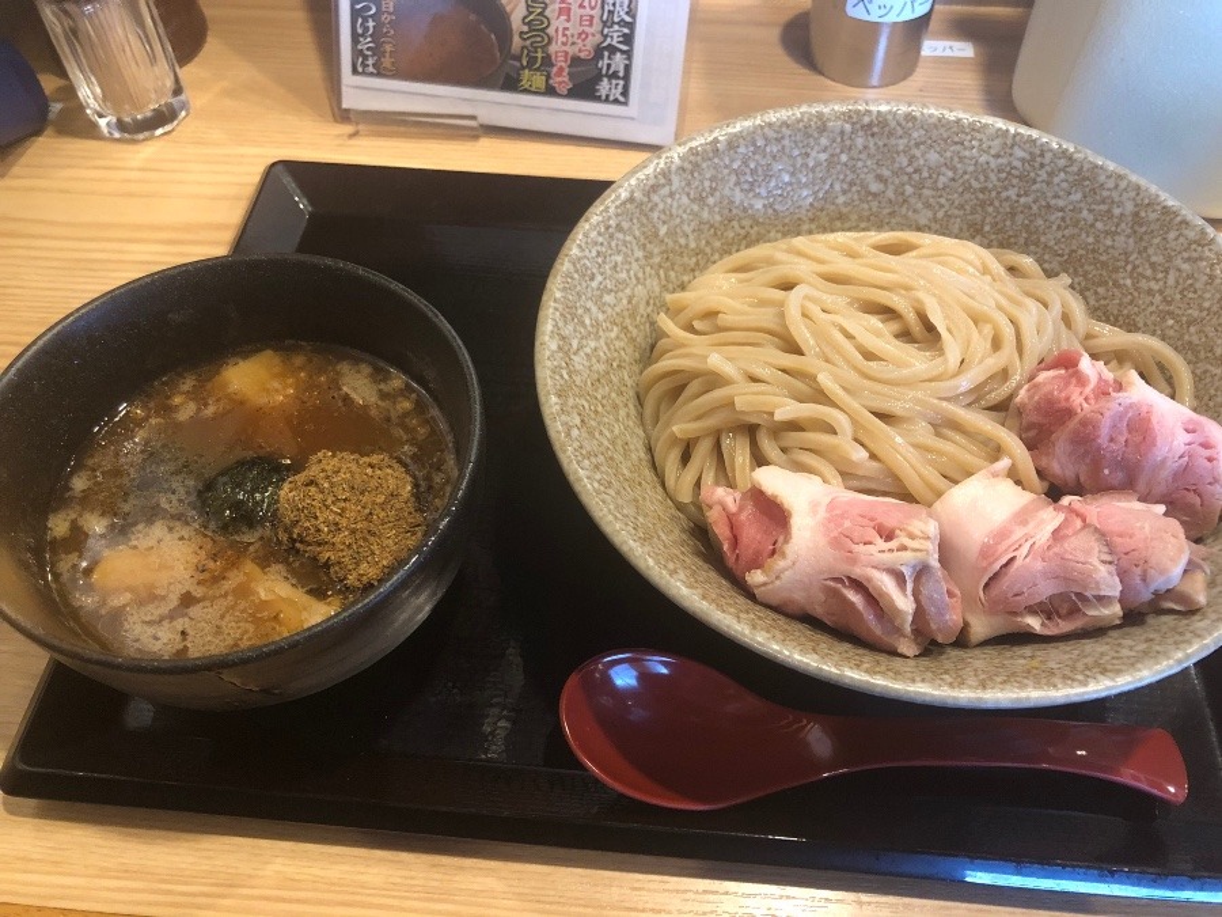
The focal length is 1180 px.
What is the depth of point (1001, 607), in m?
0.303
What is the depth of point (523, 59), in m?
0.473
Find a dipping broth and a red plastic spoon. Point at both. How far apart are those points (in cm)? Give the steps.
Dipping broth: at (178, 453), depth ≈ 34.7 cm
Red plastic spoon: at (788, 747), depth ≈ 31.7 cm
Difference in the image plane ≈ 19.2 cm
Depth difference = 34.7 - 31.7 = 3.0 cm
Total distance = sqrt(difference in the image plane^2 + depth difference^2) = sqrt(19.2^2 + 3.0^2) = 19.4 cm
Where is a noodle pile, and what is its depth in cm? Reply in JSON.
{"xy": [864, 363], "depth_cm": 36.5}
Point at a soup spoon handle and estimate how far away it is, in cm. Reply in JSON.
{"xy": [1014, 749], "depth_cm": 31.2}
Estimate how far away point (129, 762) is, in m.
0.318
